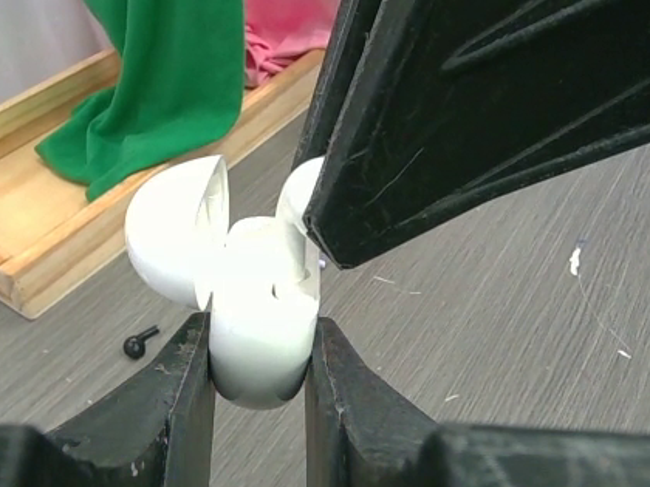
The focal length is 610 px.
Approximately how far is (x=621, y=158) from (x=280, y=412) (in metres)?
0.416

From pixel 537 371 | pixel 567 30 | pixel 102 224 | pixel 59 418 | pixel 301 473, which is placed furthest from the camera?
pixel 102 224

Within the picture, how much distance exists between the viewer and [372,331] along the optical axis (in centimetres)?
44.0

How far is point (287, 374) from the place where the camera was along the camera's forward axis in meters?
0.111

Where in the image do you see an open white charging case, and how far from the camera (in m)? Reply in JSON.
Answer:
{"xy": [260, 323], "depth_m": 0.107}

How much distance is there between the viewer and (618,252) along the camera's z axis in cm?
50.1

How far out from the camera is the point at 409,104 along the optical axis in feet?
0.309

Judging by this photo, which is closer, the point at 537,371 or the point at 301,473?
the point at 301,473

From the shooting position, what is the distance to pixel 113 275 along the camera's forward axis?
484 mm

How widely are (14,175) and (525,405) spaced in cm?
51.0

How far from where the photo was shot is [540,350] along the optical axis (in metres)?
0.427

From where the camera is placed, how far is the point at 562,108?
0.327 ft

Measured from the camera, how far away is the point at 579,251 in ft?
1.649

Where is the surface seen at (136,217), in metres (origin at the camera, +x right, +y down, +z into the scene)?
(-0.035, -0.005, 0.111)

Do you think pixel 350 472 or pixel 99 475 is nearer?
pixel 99 475

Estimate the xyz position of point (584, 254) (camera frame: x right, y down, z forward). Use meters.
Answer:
(0.203, 0.009, 0.499)

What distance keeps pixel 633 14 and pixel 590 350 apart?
0.376m

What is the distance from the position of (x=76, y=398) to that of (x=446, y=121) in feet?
1.227
